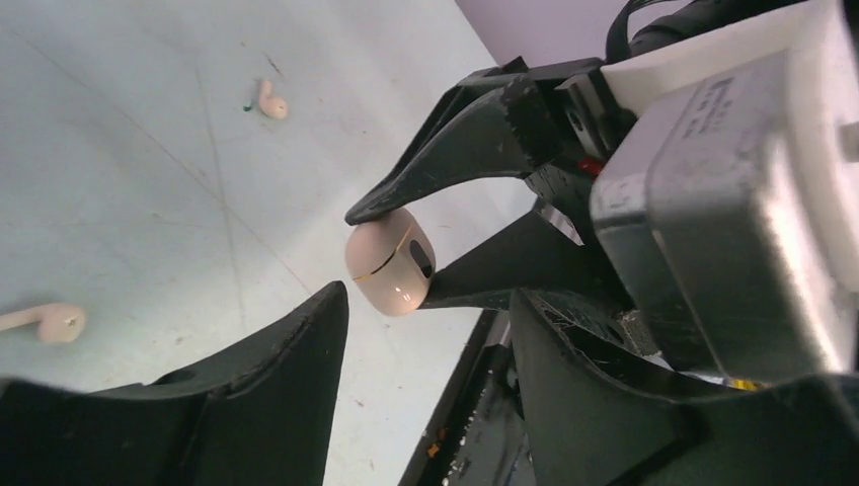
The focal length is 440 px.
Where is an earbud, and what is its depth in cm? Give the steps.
Location: (61, 318)
Opposite edges: (43, 306), (43, 340)
Apparent span = 340 - 306 = 34 px
Physical span: about 1.5 cm
Distance from the camera = focal length * physical span / apparent span = 440 * 1.5 / 34 = 19.4 cm
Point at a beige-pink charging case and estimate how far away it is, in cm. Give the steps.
Location: (389, 248)
Opposite edges: (371, 222), (415, 309)
Apparent span = sqrt((415 - 371)^2 + (309 - 222)^2) = 97 px
Physical span: about 4.2 cm
Distance from the camera = focal length * physical span / apparent span = 440 * 4.2 / 97 = 19.1 cm
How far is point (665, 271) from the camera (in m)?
0.069
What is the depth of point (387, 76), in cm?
41.2
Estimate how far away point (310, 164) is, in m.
0.320
